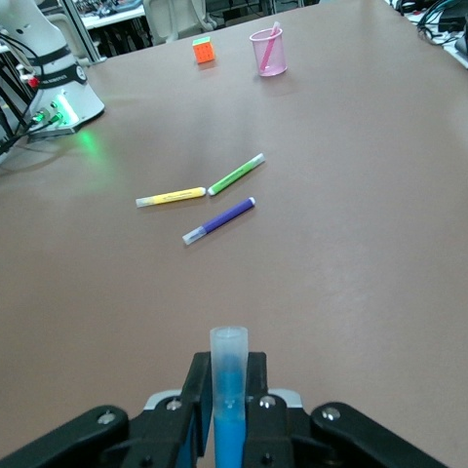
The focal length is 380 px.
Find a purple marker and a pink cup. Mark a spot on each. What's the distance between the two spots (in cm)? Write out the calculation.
Purple marker: pixel (223, 218), depth ≈ 60.3 cm
Pink cup: pixel (266, 44), depth ≈ 99.3 cm
Offset in the image plane ≈ 48.6 cm
Depth offset = 99.3 - 60.3 = 39.0 cm
Total distance = √(offset in the image plane² + depth offset²) = √(48.6² + 39.0²) = 62.3 cm
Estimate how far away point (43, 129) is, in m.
1.080
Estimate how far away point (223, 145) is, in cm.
80.9
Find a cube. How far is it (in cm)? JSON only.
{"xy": [204, 49], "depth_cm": 127.4}
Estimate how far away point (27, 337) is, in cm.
51.8
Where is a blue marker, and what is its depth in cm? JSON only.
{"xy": [229, 340], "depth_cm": 14.8}
